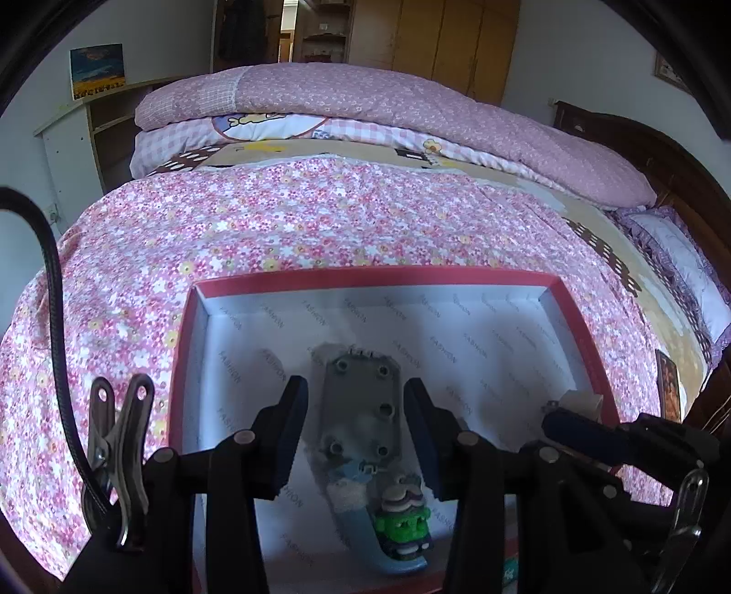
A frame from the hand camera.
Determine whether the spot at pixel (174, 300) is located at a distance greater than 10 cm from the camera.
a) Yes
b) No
a)
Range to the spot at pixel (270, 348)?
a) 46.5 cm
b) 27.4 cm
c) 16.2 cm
c)
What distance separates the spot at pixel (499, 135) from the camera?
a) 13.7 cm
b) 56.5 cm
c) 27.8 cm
b)
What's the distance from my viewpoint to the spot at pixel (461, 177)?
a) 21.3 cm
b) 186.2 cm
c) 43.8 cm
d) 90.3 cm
c)
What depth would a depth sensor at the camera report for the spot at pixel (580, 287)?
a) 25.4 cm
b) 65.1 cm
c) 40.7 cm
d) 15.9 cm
a)
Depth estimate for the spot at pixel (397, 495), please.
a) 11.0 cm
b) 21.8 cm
a)
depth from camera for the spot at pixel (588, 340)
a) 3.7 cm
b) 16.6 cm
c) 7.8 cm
b)
